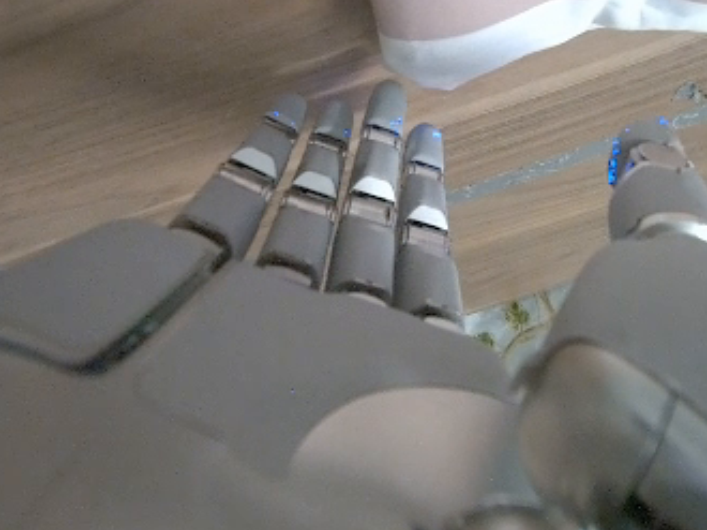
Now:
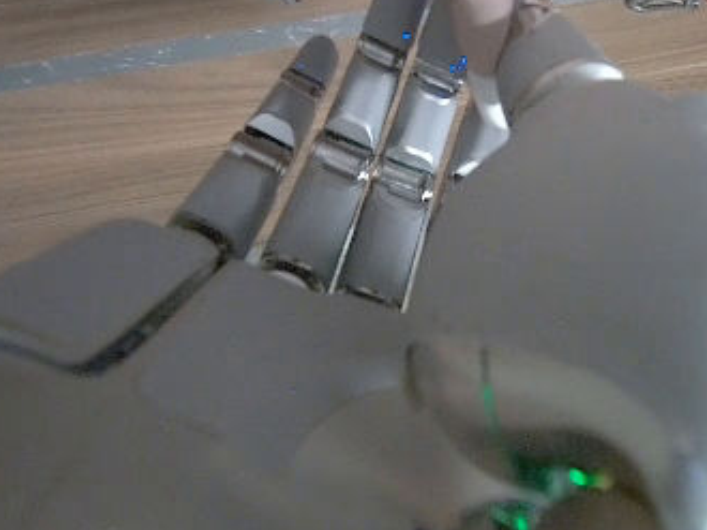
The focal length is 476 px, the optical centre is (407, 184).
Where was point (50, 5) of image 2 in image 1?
[501, 144]
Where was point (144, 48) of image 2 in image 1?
[549, 159]
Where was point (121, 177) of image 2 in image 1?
[468, 260]
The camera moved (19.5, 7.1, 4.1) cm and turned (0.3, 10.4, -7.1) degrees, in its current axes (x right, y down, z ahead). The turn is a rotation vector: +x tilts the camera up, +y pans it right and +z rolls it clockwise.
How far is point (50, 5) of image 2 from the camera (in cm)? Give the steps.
Match in image 1: (501, 144)
Lens distortion: small, but non-square pixels can throw off triangulation
Depth by eye ≈ 25.1 cm
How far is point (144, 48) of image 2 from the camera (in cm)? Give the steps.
Match in image 1: (549, 159)
Lens distortion: small, but non-square pixels can throw off triangulation
Depth by eye ≈ 28.6 cm
